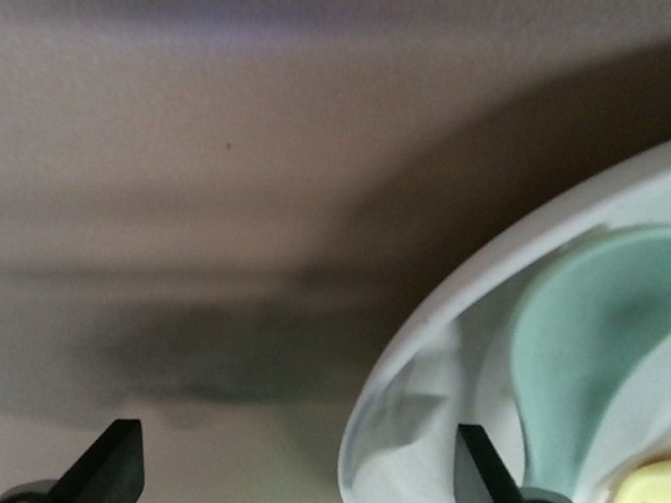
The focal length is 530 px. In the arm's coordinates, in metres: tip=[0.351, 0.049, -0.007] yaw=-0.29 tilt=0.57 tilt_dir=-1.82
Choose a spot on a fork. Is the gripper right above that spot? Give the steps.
Fork: at (652, 494)
Spot straight below the gripper: (300, 450)
Gap right in the picture ≈ 0.115 m
Gap up in the picture ≈ -0.023 m
Picture right, in the arm's axes = (cos(yaw), sin(yaw)) = (cos(-0.29), sin(-0.29)) = (0.958, -0.286)
Picture up, in the arm's axes = (-sin(yaw), cos(yaw)) = (0.286, 0.958)
Move = gap right × picture right + gap up × picture up = 0.115 × (0.958, -0.286) + (-0.023) × (0.286, 0.958) = (0.104, -0.055) m
Goal = tip + move = (0.351, 0.049) + (0.104, -0.055) = (0.455, -0.006) m
Distance to move = √(0.104² + (-0.055)²) = 0.118 m
Lined up (within 0.02 m)? 0.118 ≥ 0.02, so no
